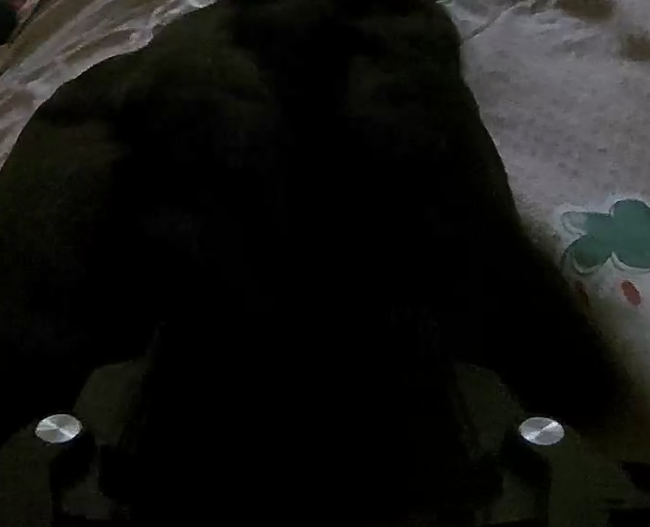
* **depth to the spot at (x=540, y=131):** 6.1 inches.
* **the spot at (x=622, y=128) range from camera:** 5.4 inches.
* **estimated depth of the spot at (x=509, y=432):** 3.3 inches.
